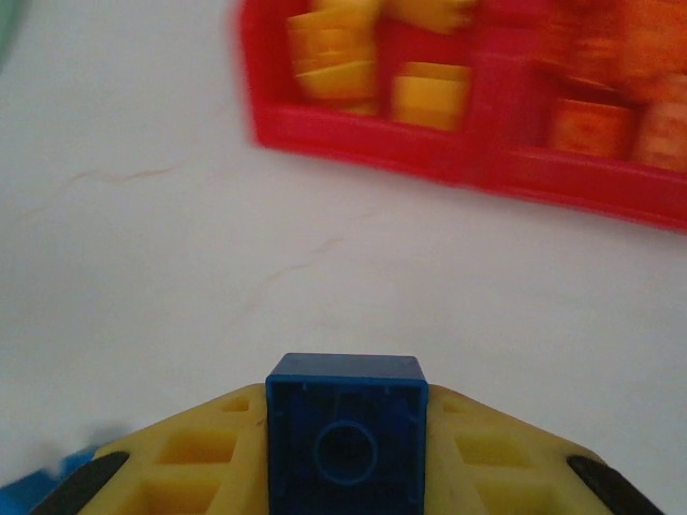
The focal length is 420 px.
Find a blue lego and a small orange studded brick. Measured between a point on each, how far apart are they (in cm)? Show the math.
Blue lego: at (347, 415), depth ≈ 7.8 cm
Small orange studded brick: at (593, 129), depth ≈ 21.6 cm
Gap across the image ≈ 16.1 cm
Depth gap = 21.6 - 7.8 = 13.8 cm
Distance = sqrt(gap across the image^2 + depth gap^2) = sqrt(16.1^2 + 13.8^2) = 21.2 cm
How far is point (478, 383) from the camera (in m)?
0.229
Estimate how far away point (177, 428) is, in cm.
7.1
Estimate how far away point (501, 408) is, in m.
0.226
